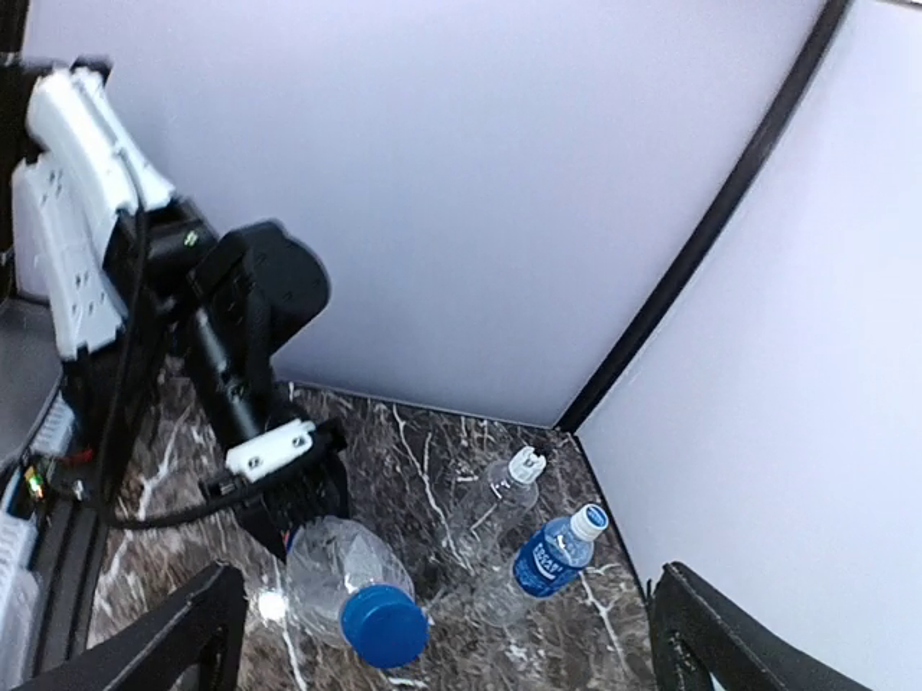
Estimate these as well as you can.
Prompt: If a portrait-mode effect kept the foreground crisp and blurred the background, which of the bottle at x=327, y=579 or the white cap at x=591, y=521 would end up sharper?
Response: the bottle

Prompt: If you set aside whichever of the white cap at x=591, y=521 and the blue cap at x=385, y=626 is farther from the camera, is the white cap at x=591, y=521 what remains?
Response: no

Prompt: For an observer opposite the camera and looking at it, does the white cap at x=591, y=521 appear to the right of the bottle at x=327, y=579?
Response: no

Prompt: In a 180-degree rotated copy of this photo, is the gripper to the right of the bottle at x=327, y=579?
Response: no

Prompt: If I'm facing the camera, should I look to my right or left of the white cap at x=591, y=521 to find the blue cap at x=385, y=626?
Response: right

